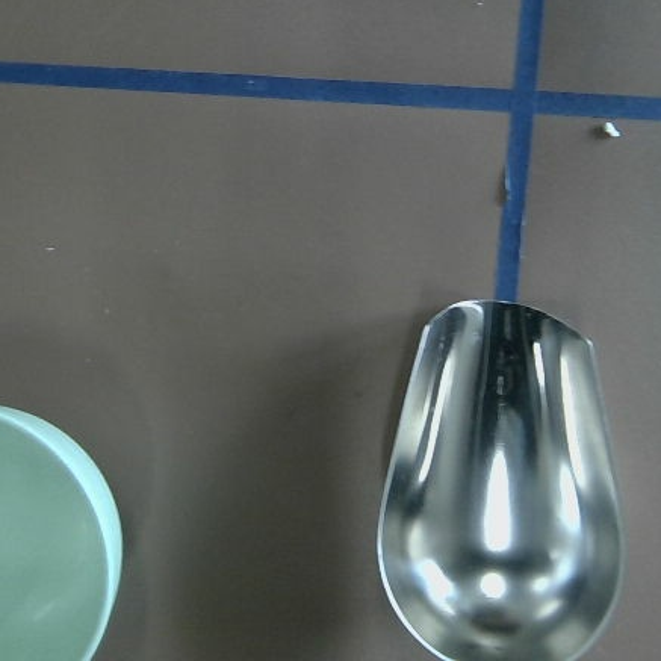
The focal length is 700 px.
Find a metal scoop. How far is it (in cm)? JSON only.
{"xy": [501, 540], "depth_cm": 29.4}
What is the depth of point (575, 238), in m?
0.31
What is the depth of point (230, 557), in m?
0.33
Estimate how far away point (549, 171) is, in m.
0.31
